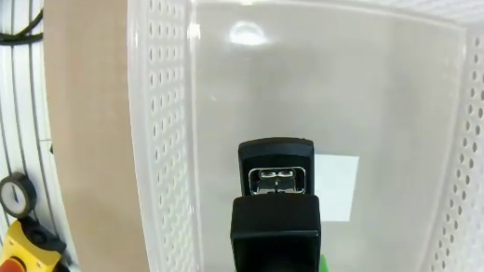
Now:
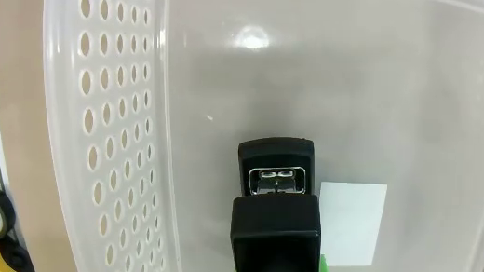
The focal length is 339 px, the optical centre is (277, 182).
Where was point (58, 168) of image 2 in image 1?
[133, 136]
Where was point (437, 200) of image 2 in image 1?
[400, 170]
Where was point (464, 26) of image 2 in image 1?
[419, 35]
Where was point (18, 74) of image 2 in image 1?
[67, 70]
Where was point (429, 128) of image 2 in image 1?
[391, 113]
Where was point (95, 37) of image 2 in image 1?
[154, 50]
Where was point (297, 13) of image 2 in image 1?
[290, 29]
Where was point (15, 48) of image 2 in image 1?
[64, 50]
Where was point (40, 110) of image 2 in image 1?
[87, 99]
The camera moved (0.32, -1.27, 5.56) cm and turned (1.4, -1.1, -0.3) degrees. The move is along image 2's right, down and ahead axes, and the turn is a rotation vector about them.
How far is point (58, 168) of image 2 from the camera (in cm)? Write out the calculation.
Same point in image 1: (133, 136)
Lens distortion: too large to triangulate
Depth ≈ 8.2 cm
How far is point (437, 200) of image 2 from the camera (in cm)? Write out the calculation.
Same point in image 1: (400, 170)
Lens distortion: too large to triangulate
Depth ≈ 17.4 cm
